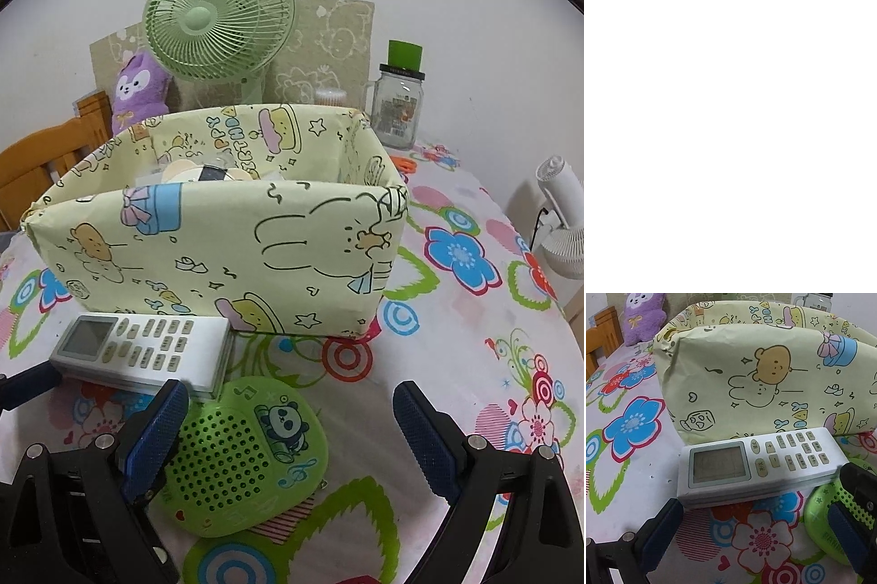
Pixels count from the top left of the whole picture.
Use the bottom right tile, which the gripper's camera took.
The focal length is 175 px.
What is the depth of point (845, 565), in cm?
9.4
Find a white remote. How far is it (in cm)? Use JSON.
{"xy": [758, 465], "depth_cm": 11.0}
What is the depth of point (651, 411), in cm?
17.0
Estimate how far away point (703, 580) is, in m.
0.087
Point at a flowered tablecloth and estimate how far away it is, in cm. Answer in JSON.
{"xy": [610, 479], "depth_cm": 11.9}
